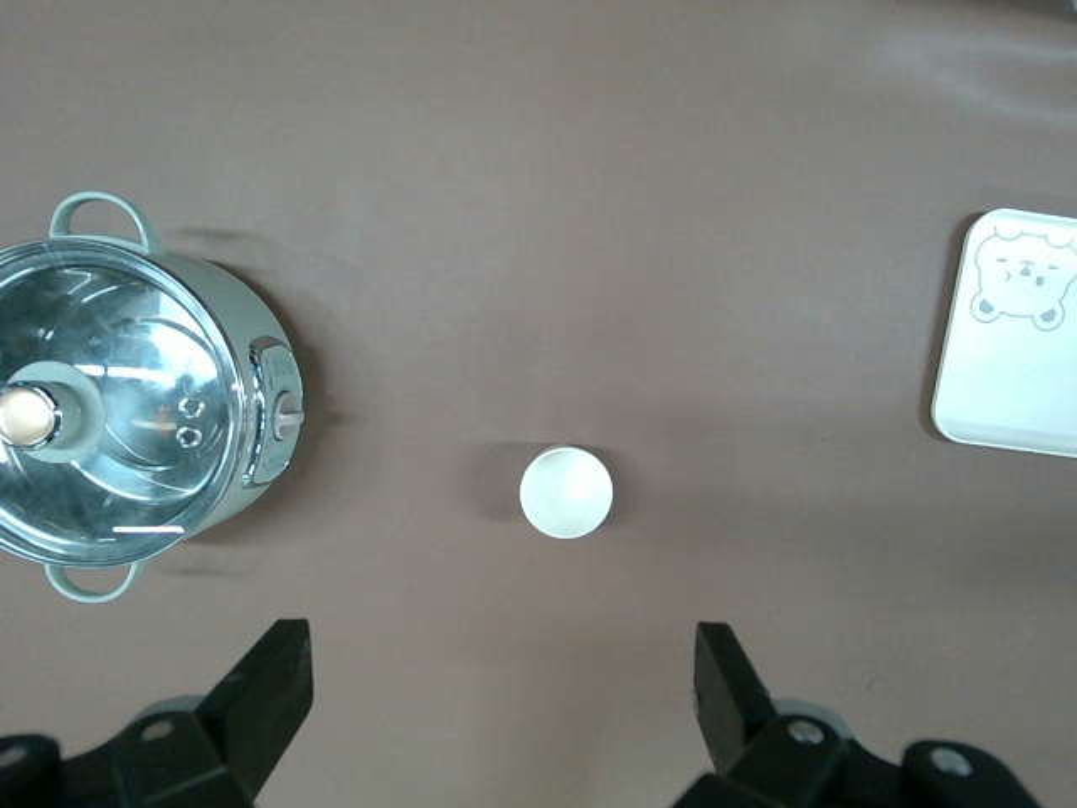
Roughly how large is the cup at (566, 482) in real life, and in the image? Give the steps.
Actual size ≈ 7.6 cm
Endpoints: (566, 446), (566, 537)
Size in pixels = 537 − 446 = 91 px
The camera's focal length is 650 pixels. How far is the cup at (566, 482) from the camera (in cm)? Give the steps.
Distance = focal length × actual size / size in pixels = 650 × 7.6 / 91 = 54.3 cm
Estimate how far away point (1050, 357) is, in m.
0.624
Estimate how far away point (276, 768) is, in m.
0.652
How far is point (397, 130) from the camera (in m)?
0.586
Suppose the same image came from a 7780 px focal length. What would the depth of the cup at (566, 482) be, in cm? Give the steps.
Distance = focal length × actual size / size in pixels = 7780 × 7.6 / 91 = 649.8 cm
